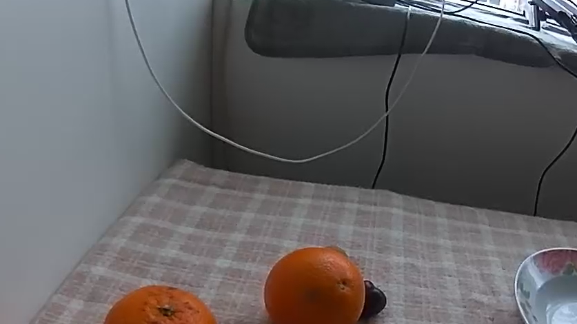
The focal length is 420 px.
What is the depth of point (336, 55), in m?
0.526
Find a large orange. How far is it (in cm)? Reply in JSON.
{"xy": [315, 287], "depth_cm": 25.0}
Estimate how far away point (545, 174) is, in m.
0.555
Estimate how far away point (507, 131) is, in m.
0.535
